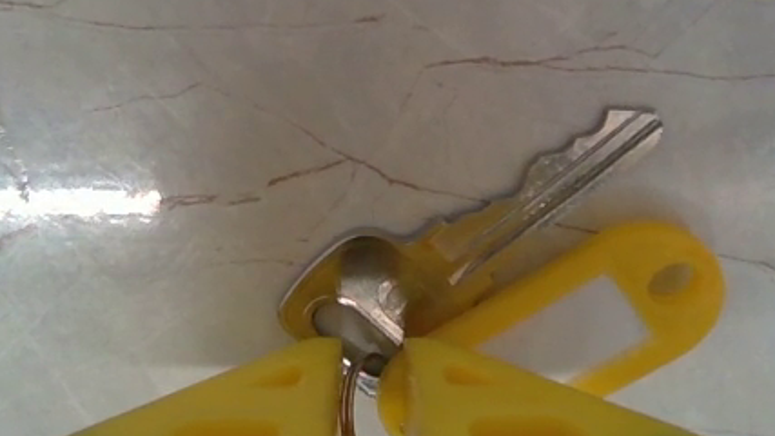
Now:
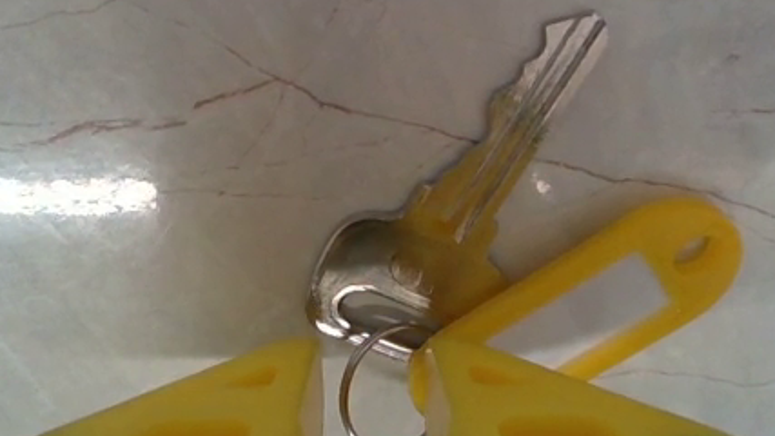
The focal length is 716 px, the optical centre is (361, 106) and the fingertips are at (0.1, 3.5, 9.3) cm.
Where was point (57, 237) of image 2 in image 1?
[131, 303]
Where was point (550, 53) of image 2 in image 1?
[605, 134]
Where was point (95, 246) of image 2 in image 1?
[167, 311]
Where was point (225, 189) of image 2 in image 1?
[294, 260]
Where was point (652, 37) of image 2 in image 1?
[712, 119]
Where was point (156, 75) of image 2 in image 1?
[234, 155]
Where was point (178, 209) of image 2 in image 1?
[248, 278]
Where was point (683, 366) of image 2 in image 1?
[730, 424]
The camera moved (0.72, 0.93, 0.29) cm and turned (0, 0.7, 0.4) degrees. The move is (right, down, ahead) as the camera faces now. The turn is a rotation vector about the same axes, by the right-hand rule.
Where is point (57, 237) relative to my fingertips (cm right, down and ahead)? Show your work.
Match in image 1: (131, 303)
Lens distortion: small
Without the rotation = (131, 303) rotated by (0, -0.7, -0.4) degrees = (123, 305)
Disparity in y = 305 - 237 = 68 px
Pixels from centre = 305 - 106 = 199 px
Depth = (focal length × move down - pixels from centre × move ahead) / disparity = (716 × 0.93 - 199 × 0.29) / 68 = (665.88 - 57.71) / 68 = 608.17 / 68 = 8.9 cm
Right of the camera = (x - centre x) × depth / focal length = (57 - 361) × 8.9 / 716 = -3.8 cm
Down from the camera = (y - centre y) × depth / focal length = (237 - 106) × 8.9 / 716 = 1.6 cm
Offset = (right, down, depth) - fingertips = (-3.8, 1.6, 8.9) - (0.1, 3.5, 9.3) = (-3.9, -1.9, -0.4) cm
Between the fingers? no
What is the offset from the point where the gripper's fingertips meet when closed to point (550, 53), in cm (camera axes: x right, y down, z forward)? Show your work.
Match in image 1: (605, 134)
Lens distortion: small
Without the rotation = (605, 134) rotated by (0, -0.7, -0.4) degrees = (595, 132)
Disparity in y = 132 - 53 = 79 px
Pixels from centre = 132 - 106 = 26 px
Depth = (focal length × move down - pixels from centre × move ahead) / disparity = (716 × 0.93 - 26 × 0.29) / 79 = (665.88 - 7.54) / 79 = 658.34 / 79 = 8.3 cm
Right of the camera = (x - centre x) × depth / focal length = (550 - 361) × 8.3 / 716 = 2.2 cm
Down from the camera = (y - centre y) × depth / focal length = (53 - 106) × 8.3 / 716 = -0.6 cm
Offset = (right, down, depth) - fingertips = (2.2, -0.6, 8.3) - (0.1, 3.5, 9.3) = (2.1, -4.1, -1.0) cm
Between the fingers? no
